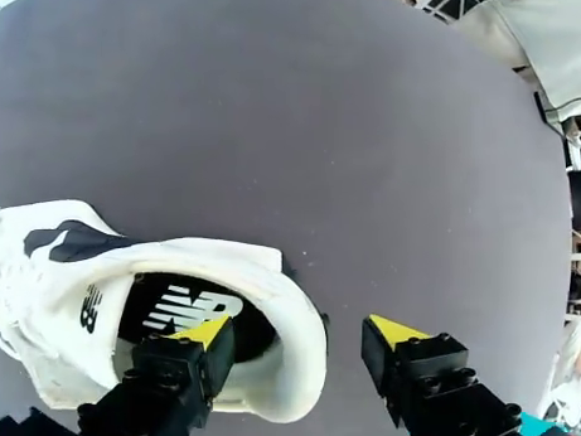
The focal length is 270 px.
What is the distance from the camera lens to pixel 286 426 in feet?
0.604

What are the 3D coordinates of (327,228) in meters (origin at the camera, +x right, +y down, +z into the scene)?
(0.028, 0.008, 0.206)

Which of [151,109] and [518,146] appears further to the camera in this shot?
[518,146]

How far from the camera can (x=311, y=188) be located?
0.206 meters

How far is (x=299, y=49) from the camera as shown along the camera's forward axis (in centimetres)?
21.4

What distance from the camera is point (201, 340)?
8.4cm

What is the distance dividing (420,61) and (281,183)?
0.770 feet

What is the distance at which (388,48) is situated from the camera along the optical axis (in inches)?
9.51

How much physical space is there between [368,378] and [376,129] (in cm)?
23.0

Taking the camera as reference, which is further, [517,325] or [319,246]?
[517,325]

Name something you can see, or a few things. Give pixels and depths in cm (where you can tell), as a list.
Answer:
- shoe (53, 287)
- black insole (184, 309): 13.7 cm

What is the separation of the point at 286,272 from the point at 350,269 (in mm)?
53

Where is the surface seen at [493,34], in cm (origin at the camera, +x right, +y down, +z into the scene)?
(50.4, -46.5, 39.9)

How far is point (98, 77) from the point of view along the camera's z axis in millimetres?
169

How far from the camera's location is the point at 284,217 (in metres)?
0.199

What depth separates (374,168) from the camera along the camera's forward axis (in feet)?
0.726

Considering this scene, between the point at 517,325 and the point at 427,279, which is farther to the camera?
the point at 517,325

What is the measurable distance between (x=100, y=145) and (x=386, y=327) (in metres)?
0.228
